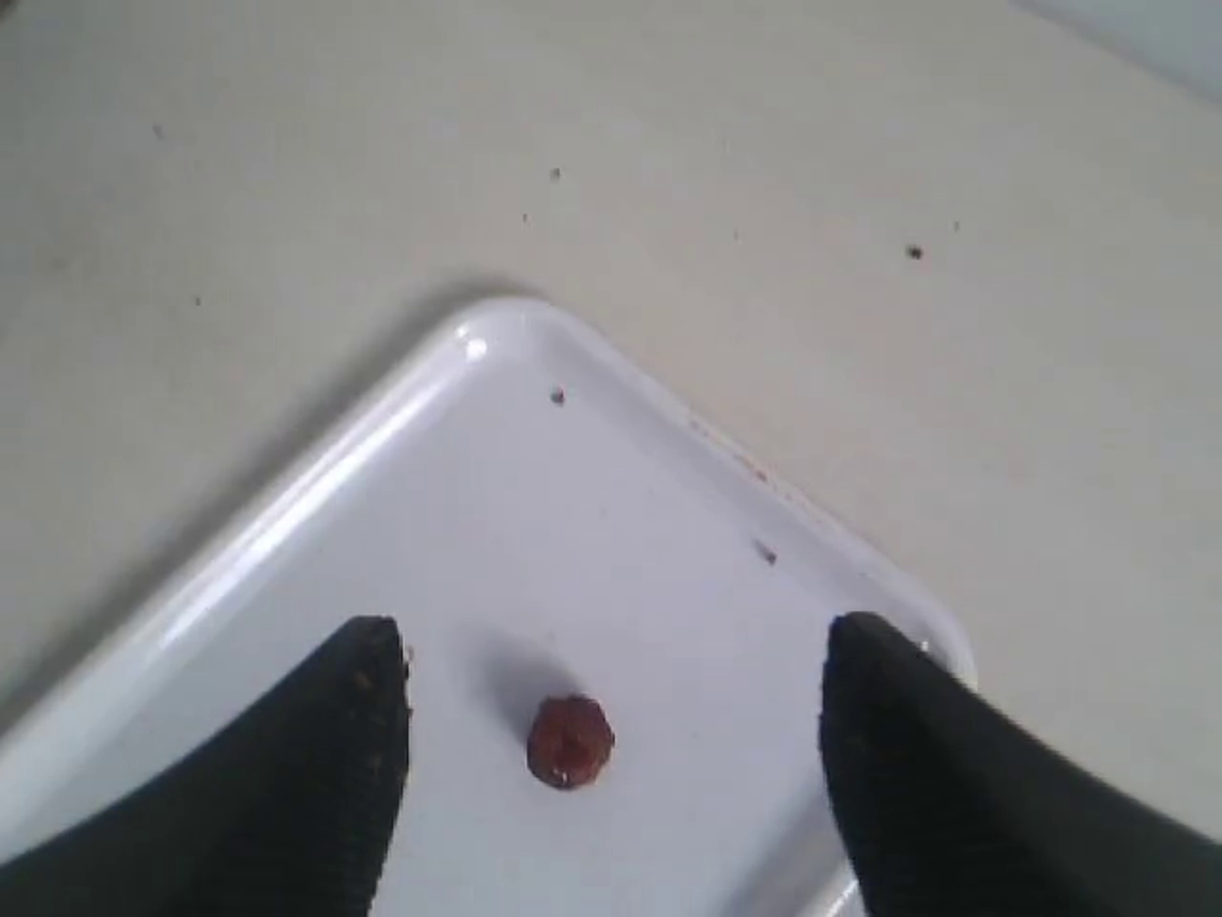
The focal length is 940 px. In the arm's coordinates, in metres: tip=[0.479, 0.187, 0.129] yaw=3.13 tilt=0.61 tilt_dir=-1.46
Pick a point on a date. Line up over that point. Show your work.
Date: at (571, 742)
Going straight down, the gripper lands at: (647, 671)
Error right in the image ≈ -0.019 m
Error up in the image ≈ -0.018 m
Image right, in the arm's axes = (cos(yaw), sin(yaw)) = (cos(3.13), sin(3.13)) = (-1.000, 0.012)
Image up, in the arm's axes = (-sin(yaw), cos(yaw)) = (-0.012, -1.000)
Move = error right × image right + error up × image up = -0.019 × (-1.000, 0.012) + (-0.018) × (-0.012, -1.000) = (0.019, 0.018) m
Target = tip + move = (0.479, 0.187) + (0.019, 0.018) = (0.498, 0.205) m
Length of the move = √(0.019² + 0.018²) = 0.026 m
Lined up before moving (within 0.02 m)? 0.026 ≥ 0.02, so no
